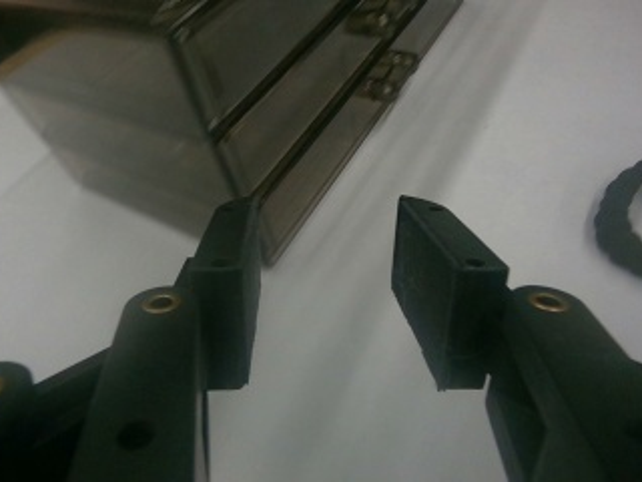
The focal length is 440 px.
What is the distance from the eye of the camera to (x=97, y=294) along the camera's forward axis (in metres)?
0.19

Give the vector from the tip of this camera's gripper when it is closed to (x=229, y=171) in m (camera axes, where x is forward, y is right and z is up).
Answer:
(0.032, -0.029, 0.018)

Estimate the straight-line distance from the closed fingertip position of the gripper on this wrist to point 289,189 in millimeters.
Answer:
72

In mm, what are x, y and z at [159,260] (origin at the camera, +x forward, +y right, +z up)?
(196, -74, -9)

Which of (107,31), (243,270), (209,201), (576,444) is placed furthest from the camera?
(209,201)

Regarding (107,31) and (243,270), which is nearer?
(243,270)

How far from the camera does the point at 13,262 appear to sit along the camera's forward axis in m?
0.21

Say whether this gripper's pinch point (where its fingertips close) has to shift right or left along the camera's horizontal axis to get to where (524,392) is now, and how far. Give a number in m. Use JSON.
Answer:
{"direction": "right", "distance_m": 0.031}

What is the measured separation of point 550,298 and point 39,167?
0.918 ft

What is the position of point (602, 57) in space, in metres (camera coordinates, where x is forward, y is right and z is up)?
(0.238, 0.150, 0.098)

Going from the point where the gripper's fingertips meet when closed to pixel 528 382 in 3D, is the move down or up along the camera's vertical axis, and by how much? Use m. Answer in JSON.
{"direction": "down", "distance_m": 0.025}

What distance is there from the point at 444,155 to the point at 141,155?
0.446 ft

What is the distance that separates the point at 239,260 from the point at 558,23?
0.905ft

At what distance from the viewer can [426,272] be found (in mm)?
84

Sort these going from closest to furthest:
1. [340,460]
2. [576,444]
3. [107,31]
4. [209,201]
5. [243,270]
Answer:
[576,444] < [243,270] < [107,31] < [340,460] < [209,201]

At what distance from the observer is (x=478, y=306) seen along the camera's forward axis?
0.08 m

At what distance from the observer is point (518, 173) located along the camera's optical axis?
19.7 cm

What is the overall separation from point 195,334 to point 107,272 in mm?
153

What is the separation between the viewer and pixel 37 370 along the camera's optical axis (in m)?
0.17

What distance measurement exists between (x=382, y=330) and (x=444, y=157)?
94mm

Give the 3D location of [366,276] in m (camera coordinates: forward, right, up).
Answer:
(0.176, 0.018, -0.014)

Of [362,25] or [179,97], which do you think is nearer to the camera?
[179,97]

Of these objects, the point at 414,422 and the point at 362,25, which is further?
the point at 362,25

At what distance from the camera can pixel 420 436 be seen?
137 mm

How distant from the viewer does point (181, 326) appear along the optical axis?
0.220ft

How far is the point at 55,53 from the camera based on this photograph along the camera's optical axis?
13.8 centimetres
